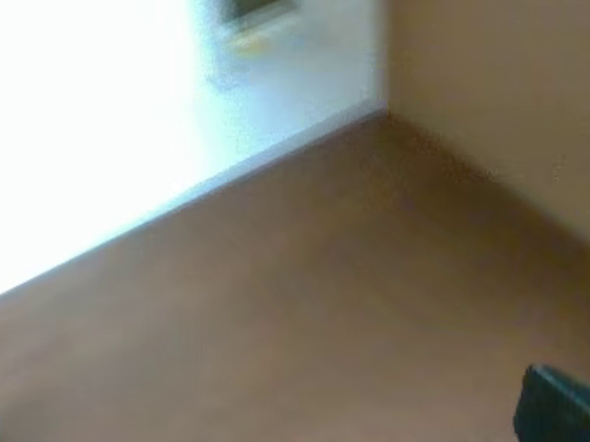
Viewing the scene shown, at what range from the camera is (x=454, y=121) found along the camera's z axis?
0.67 m

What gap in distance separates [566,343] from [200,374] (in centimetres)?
32.3

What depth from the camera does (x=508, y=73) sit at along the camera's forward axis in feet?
1.89

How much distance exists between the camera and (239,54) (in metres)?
0.59

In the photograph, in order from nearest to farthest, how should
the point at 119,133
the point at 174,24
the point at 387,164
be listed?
1. the point at 174,24
2. the point at 119,133
3. the point at 387,164

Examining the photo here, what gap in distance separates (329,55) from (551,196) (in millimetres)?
291

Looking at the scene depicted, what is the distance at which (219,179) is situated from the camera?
2.256 ft

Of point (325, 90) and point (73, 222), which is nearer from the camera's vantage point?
point (73, 222)

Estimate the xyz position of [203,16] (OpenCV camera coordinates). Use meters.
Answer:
(-0.091, -0.205, 0.540)

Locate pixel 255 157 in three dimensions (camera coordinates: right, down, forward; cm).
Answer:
(-5.1, -8.1, 70.1)

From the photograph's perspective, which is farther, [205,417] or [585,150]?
[585,150]

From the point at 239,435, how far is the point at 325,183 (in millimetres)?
313

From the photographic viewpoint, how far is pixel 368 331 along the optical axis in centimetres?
53.2

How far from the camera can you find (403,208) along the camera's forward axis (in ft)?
2.09

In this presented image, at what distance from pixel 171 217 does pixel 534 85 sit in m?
0.41

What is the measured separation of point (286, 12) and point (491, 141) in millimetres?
269

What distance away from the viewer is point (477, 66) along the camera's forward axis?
603 mm

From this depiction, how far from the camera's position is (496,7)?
0.55 m

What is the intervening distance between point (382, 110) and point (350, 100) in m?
0.06

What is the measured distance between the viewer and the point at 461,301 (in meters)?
0.55

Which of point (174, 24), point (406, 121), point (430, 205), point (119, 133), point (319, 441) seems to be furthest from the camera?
point (406, 121)

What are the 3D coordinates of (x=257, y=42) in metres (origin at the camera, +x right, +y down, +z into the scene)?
(-0.042, -0.195, 0.596)

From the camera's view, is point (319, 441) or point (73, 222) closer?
point (319, 441)
